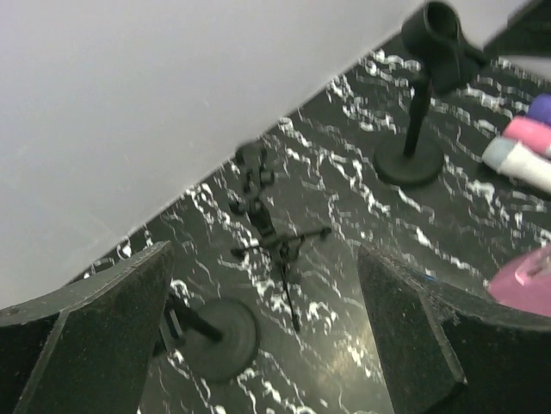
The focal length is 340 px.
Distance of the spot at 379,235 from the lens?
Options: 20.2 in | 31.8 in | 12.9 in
20.2 in
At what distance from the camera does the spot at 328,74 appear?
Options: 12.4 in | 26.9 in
26.9 in
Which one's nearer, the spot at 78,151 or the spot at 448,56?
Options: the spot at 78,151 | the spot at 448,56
the spot at 448,56
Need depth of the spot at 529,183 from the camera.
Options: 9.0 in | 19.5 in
19.5 in
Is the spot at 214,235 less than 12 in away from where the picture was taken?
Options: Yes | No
No
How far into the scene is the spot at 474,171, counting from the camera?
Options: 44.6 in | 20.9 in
20.9 in
